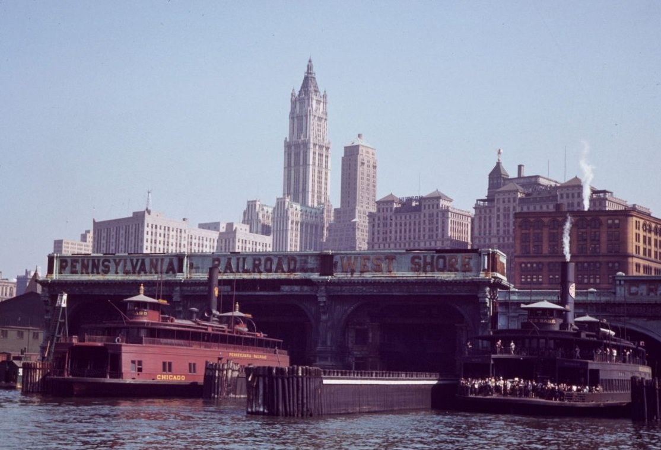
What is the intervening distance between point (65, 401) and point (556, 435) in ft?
118

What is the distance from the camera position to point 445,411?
257ft

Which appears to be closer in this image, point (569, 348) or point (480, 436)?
point (480, 436)

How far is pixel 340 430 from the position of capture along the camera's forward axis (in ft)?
192

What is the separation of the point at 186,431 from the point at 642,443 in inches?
978

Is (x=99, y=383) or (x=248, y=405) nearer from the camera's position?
(x=248, y=405)

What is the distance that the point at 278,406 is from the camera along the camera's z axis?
65.4m

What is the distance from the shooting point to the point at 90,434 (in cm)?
5331

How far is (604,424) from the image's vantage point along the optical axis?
223 ft

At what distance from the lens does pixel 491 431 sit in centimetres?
6100

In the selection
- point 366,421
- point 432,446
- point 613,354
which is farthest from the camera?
point 613,354

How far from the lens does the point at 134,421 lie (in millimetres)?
60656

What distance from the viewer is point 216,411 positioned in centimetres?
7106

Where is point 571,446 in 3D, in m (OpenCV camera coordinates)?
(12.62, 11.61, 54.75)

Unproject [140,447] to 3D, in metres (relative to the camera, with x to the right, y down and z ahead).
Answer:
(-8.86, 10.43, 48.94)

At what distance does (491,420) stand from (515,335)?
10.6 metres

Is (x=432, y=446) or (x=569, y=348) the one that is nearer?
(x=432, y=446)

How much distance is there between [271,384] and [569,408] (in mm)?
20833

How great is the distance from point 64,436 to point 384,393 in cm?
2805

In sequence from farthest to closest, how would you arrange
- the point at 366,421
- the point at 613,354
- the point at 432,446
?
the point at 613,354 > the point at 366,421 > the point at 432,446

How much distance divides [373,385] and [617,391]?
60.4ft

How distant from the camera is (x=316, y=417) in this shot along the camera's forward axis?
66.0m

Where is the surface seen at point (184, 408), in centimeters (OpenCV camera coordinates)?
(-1018, 1281, 7312)
